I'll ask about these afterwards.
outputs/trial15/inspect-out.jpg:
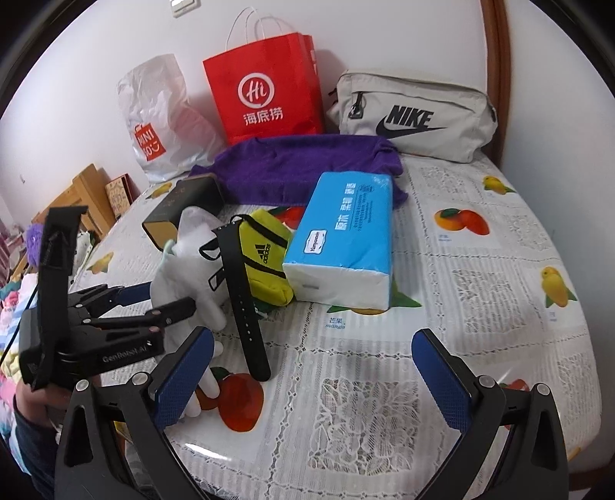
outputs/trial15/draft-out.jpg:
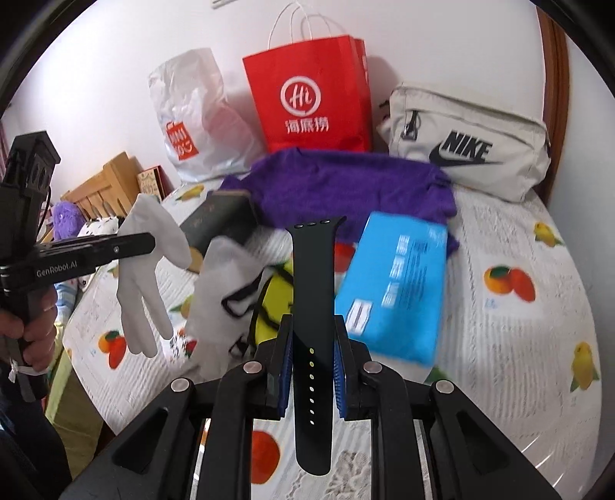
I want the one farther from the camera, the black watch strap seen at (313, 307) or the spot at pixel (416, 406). the black watch strap seen at (313, 307)
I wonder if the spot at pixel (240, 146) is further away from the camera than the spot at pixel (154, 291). yes
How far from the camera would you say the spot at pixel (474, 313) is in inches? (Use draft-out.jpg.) about 8.0 inches
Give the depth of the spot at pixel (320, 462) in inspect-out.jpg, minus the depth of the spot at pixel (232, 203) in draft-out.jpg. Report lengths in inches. -7.0 inches
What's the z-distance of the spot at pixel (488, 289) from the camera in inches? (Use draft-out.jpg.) about 8.5 inches
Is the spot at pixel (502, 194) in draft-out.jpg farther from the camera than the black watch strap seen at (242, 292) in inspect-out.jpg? yes
